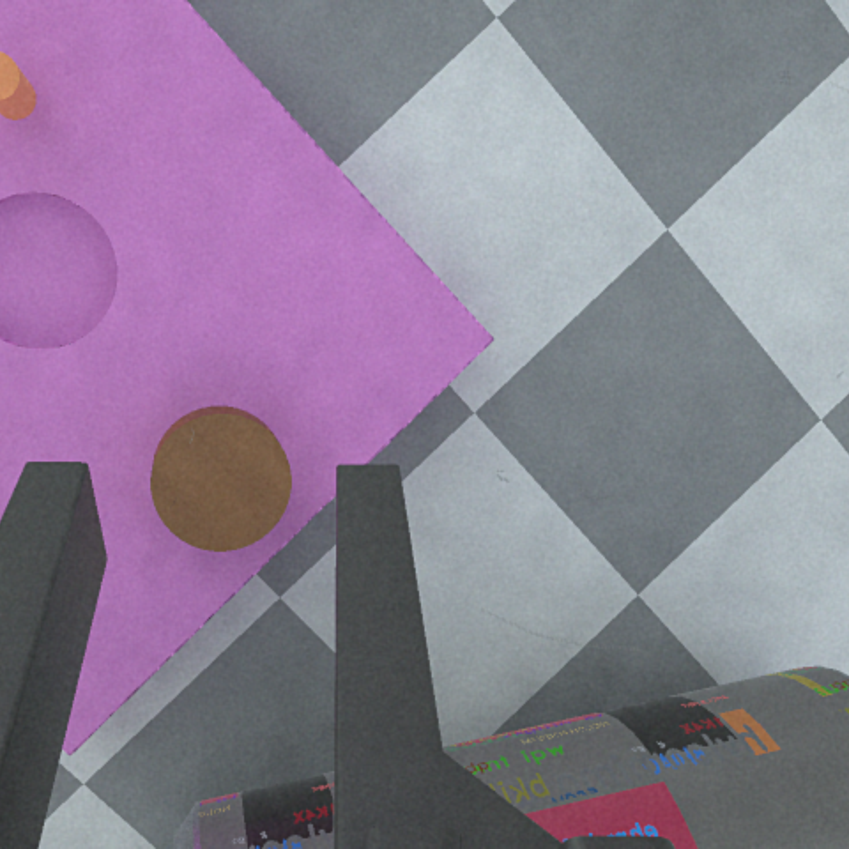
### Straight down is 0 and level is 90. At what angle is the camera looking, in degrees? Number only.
16

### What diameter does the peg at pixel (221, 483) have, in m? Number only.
0.023

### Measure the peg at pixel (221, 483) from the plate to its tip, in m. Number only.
0.011

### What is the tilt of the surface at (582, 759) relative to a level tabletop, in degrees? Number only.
83

